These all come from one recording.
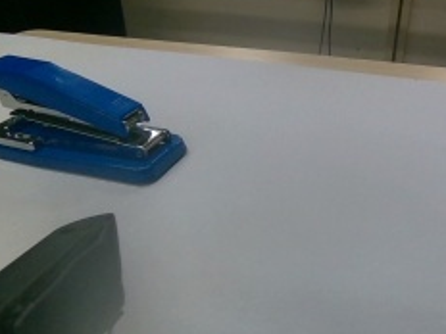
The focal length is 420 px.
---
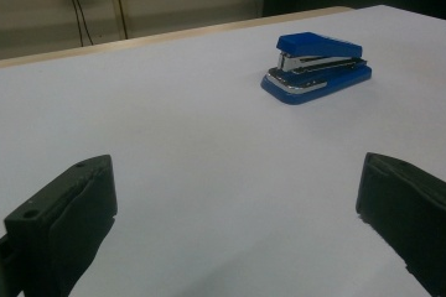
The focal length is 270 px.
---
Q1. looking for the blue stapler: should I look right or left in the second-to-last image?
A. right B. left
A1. B

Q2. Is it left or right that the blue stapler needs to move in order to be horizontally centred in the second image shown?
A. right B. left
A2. B

